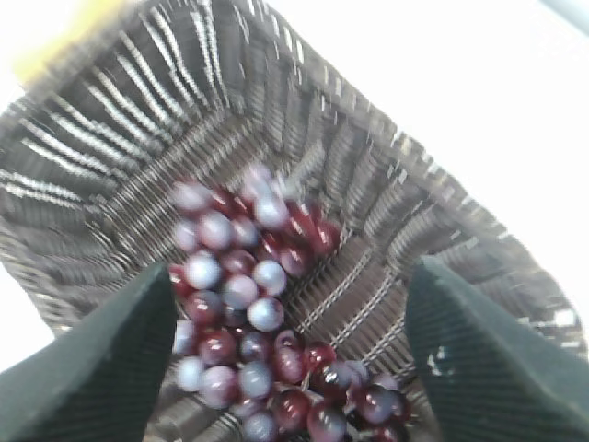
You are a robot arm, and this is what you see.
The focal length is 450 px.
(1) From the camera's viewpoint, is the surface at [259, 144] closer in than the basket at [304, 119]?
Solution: No
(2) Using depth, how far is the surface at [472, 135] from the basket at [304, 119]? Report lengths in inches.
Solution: The distance of the surface at [472, 135] from the basket at [304, 119] is about 4.9 in.
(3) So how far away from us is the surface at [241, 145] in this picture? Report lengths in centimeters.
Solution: From the lens, the surface at [241, 145] is about 32.8 cm away.
